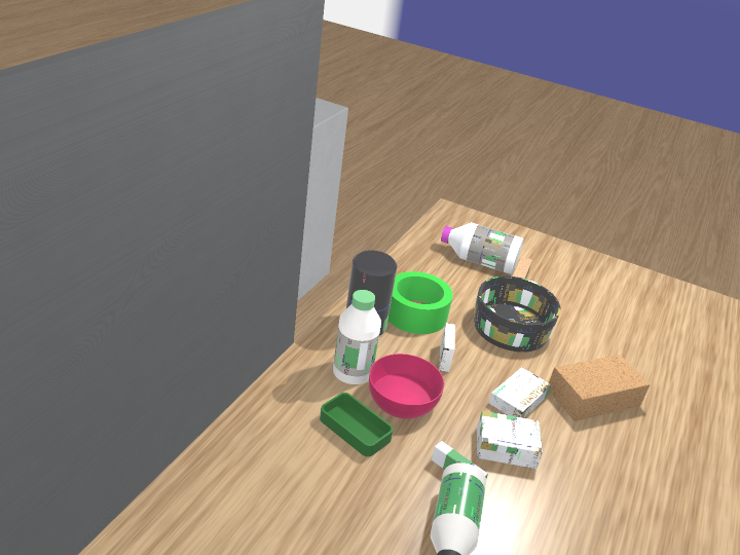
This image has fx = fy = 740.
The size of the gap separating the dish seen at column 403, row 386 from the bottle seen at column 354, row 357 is 0.5 cm.
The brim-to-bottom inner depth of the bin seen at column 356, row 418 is 1.7 cm.
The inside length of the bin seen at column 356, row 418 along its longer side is 8.6 cm.
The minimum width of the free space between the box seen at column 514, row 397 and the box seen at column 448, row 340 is 7.6 cm.
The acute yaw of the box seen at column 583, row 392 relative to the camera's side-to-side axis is 22 degrees.
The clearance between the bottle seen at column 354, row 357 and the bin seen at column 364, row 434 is 4.0 cm.
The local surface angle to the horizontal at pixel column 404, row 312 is 90 degrees.
